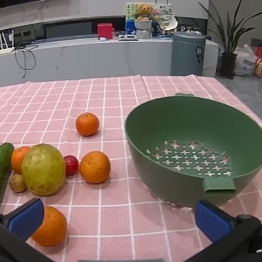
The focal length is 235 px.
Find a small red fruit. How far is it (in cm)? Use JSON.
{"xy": [71, 164], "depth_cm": 33.9}
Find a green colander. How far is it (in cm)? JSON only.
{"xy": [195, 154], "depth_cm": 38.0}
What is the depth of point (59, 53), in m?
1.68
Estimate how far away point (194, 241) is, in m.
0.25
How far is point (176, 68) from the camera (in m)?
1.66
